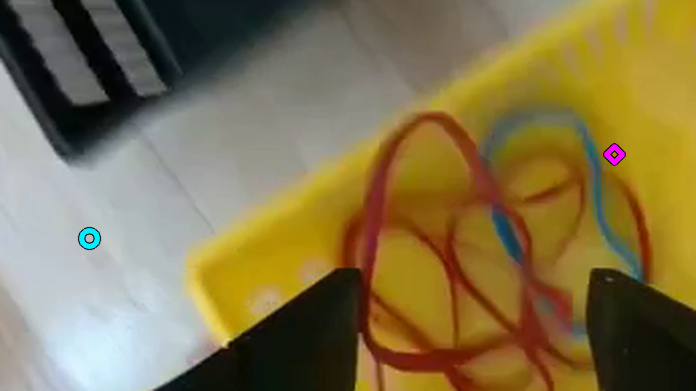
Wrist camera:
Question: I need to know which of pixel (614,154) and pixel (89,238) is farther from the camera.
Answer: pixel (89,238)

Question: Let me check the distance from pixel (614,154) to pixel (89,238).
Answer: ~19.2 cm

